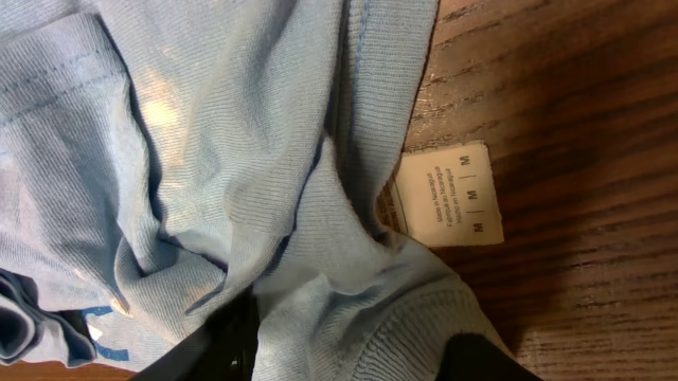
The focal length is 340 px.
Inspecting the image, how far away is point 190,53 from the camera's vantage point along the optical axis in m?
0.083

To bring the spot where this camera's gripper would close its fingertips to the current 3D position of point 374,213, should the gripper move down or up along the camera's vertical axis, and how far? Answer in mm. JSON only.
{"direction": "up", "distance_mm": 29}

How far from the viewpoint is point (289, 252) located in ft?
0.291

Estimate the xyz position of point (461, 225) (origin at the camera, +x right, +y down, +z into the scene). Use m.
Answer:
(0.032, 0.009, 0.088)

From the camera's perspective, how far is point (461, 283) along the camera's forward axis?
0.284 feet

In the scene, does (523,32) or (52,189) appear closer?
(523,32)

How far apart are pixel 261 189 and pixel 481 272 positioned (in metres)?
0.061

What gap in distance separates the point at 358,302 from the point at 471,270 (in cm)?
3.1

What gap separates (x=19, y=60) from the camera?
0.288ft

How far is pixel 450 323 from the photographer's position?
7.5cm

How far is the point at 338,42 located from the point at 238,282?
64mm

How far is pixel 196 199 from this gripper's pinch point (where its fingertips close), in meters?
0.051

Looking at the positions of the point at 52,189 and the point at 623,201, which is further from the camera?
the point at 52,189

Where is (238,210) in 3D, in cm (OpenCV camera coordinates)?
(-2.4, 0.5, 8.6)

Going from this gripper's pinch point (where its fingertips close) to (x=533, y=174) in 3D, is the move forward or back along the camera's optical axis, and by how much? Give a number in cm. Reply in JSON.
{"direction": "back", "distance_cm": 1.7}

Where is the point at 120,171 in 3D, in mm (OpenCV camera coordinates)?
(-66, -5, 105)

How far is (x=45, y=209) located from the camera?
0.099 metres

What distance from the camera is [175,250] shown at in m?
0.110

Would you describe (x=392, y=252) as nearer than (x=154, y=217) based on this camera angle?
Yes

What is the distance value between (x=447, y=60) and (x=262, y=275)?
0.232ft

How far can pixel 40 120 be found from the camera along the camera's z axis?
0.302ft

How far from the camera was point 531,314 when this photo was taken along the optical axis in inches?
3.49

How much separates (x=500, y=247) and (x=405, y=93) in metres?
0.045

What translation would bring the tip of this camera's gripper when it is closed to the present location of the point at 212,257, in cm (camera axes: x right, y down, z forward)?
(-3.8, -1.3, 1.2)

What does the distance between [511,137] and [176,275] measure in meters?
0.100
